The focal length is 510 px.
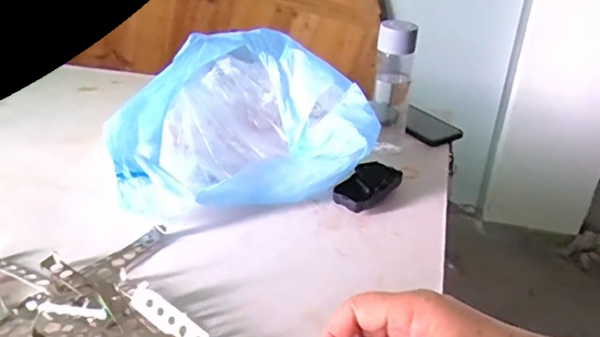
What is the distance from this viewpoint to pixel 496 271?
1.678 meters

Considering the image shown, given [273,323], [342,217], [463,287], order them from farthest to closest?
1. [463,287]
2. [342,217]
3. [273,323]

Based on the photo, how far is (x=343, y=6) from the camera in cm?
148.6

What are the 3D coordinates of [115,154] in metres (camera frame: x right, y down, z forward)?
(-0.215, -0.016, 0.591)

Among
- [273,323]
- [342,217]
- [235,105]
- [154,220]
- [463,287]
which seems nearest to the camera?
[273,323]

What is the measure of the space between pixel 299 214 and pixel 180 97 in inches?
9.74

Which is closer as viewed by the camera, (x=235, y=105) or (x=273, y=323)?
(x=273, y=323)

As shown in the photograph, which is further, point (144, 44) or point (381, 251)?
point (144, 44)

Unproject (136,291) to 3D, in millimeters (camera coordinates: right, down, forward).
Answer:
(-161, 122, 499)

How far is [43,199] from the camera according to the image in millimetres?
684

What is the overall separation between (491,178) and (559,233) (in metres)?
0.276

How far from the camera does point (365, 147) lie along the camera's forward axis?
1.905 feet

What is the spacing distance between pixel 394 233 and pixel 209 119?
30.2cm

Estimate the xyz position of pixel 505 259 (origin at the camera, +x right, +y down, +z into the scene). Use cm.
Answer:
(68.1, 30.0, 167.7)

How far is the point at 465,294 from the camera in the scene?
1.647 meters

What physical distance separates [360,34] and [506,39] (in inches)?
34.35

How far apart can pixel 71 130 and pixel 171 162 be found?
0.748 feet

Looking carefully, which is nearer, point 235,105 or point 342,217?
point 342,217

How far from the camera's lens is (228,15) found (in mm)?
1564

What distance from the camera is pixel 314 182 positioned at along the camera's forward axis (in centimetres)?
61.6

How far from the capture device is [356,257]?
1.939ft

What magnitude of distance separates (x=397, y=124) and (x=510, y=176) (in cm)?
107.6

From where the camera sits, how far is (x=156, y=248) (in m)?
0.587
